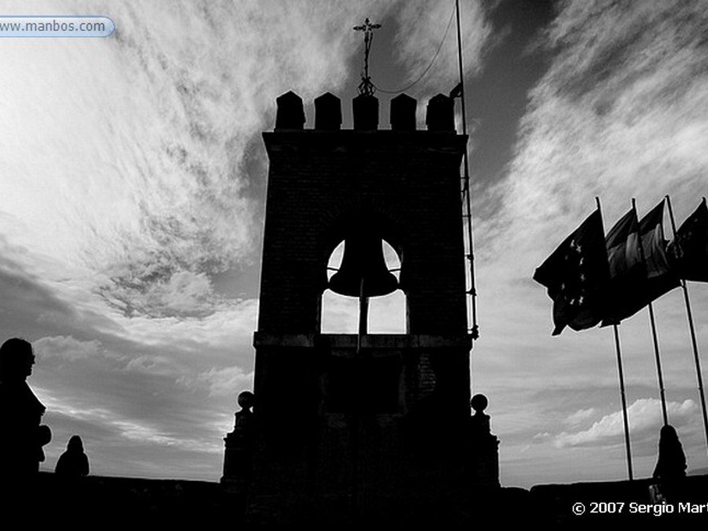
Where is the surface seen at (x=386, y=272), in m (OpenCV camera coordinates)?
(0.54, 0.11, 9.25)

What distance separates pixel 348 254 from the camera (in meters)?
9.31

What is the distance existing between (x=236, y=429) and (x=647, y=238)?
933cm

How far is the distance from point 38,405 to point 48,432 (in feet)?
0.85

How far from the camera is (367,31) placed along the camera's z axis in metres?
11.1

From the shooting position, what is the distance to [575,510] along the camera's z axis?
7.38 meters

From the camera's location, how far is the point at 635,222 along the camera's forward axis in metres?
12.4

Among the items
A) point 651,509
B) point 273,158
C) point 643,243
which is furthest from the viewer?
point 643,243

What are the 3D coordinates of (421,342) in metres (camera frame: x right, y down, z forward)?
(1.00, 1.13, 8.27)

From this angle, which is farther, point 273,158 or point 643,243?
point 643,243

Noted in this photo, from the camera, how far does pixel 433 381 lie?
26.6 ft

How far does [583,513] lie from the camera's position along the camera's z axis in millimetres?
7409

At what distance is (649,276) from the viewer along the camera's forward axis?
11.8 metres

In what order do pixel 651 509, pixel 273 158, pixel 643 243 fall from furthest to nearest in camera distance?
pixel 643 243
pixel 273 158
pixel 651 509

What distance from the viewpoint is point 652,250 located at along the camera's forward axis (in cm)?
1173

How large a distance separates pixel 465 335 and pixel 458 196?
2.39m

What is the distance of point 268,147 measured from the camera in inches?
373

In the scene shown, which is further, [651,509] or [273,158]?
[273,158]

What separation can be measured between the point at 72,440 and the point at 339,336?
12.2 feet

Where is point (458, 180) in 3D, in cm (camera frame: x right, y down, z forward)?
(176, -142, 940)

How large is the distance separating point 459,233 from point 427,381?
2.45 metres

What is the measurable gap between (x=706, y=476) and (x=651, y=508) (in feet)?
2.96
